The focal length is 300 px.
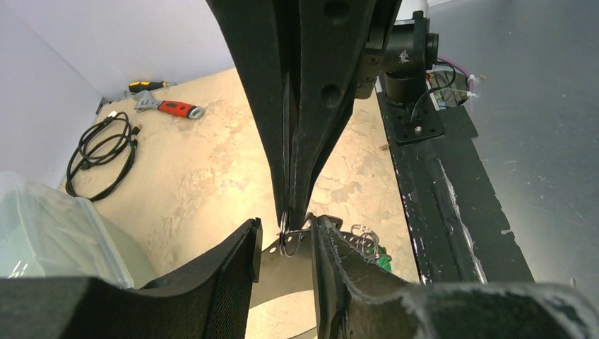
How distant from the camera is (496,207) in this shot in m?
0.368

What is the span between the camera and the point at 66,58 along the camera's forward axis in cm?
76.9

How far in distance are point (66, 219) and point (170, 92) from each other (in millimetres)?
470

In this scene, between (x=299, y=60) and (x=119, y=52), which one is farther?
(x=119, y=52)

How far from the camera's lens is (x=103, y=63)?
783 mm

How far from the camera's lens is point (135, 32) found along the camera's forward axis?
714 mm

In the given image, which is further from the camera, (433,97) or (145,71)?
(145,71)

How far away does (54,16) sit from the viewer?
681 millimetres

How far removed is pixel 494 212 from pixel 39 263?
477mm

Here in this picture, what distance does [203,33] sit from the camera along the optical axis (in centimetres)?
71.6

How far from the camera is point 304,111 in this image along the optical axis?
11.6cm

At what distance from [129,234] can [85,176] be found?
9.46 inches

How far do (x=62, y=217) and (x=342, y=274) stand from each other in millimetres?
408

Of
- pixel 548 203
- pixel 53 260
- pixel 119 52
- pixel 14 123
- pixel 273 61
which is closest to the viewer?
pixel 273 61

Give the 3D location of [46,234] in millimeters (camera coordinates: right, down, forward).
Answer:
(-264, 64, 308)

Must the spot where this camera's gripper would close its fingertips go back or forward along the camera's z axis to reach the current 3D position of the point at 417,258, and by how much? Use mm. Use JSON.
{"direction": "forward", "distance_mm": 220}

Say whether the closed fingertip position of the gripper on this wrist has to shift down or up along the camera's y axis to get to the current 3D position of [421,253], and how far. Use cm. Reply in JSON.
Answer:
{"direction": "down", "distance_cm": 7.5}

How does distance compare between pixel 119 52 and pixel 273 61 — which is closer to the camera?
pixel 273 61

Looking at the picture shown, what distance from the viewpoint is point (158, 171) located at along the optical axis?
1.955 ft

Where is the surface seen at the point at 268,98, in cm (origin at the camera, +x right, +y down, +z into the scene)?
(-1.4, -2.8, 11.5)

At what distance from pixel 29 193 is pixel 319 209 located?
1.170 ft

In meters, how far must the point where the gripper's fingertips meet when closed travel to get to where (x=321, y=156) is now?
0.037

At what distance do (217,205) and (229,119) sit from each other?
0.205 m

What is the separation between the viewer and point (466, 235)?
361mm

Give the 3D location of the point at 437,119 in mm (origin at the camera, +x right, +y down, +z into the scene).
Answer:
(205, -81, 464)

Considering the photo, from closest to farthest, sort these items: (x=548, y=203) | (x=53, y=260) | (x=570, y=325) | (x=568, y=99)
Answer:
(x=570, y=325), (x=53, y=260), (x=548, y=203), (x=568, y=99)

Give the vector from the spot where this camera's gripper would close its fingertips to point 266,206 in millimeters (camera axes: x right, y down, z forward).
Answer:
(-51, 29, 326)
